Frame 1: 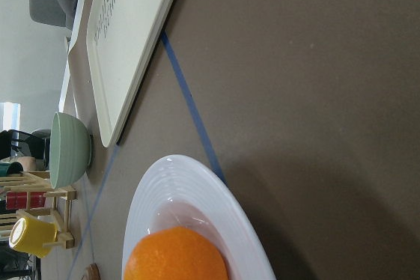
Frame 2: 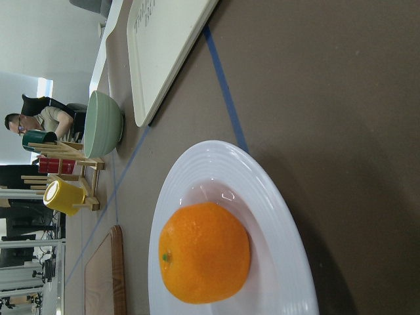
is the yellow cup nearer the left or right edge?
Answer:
left
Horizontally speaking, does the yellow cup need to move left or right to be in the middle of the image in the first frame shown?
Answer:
right
